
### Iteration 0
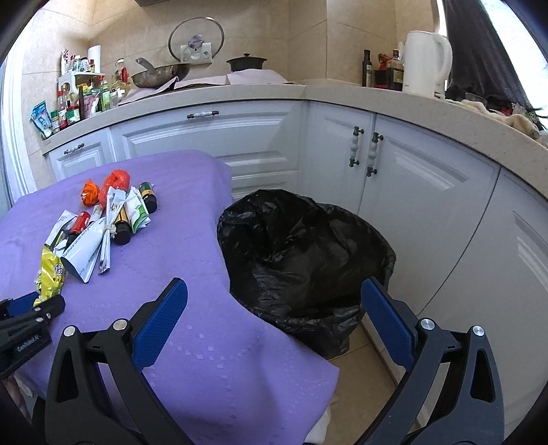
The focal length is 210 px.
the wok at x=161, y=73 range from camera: 660 mm

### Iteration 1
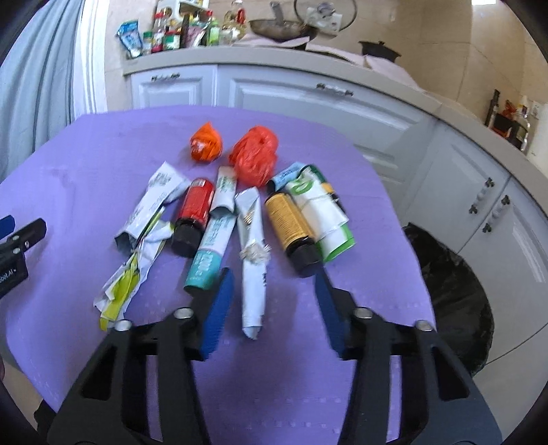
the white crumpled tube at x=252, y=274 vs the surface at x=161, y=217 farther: the surface at x=161, y=217
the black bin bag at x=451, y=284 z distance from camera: 285 mm
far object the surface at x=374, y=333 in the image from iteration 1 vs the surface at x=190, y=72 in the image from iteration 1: the surface at x=190, y=72 in the image from iteration 1
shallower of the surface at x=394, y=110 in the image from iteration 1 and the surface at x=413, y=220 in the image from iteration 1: the surface at x=394, y=110 in the image from iteration 1

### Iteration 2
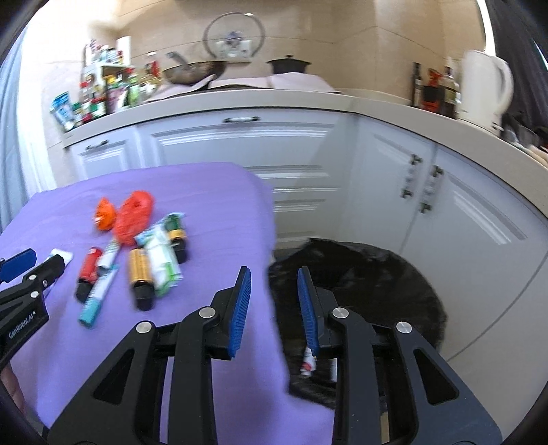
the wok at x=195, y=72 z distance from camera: 666 mm

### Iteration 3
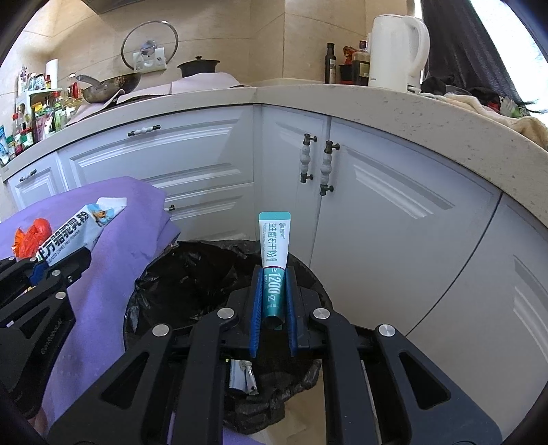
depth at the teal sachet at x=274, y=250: 129 mm
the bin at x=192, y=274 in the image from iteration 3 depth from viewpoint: 329 mm
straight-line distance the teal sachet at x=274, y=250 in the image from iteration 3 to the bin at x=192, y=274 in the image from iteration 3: 254 mm
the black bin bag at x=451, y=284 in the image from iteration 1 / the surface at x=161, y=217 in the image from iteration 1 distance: 470 mm
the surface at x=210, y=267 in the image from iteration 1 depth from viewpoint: 125 mm
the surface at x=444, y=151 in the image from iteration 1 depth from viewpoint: 528 mm
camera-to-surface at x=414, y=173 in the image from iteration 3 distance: 243 mm
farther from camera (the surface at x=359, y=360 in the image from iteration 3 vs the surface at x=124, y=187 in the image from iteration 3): the surface at x=124, y=187 in the image from iteration 3
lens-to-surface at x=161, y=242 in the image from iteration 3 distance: 408 mm
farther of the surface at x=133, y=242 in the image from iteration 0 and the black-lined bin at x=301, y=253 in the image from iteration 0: the black-lined bin at x=301, y=253 in the image from iteration 0
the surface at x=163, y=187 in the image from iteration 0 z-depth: 311 mm
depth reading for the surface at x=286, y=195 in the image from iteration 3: 657 mm
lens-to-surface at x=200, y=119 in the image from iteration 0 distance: 688 mm
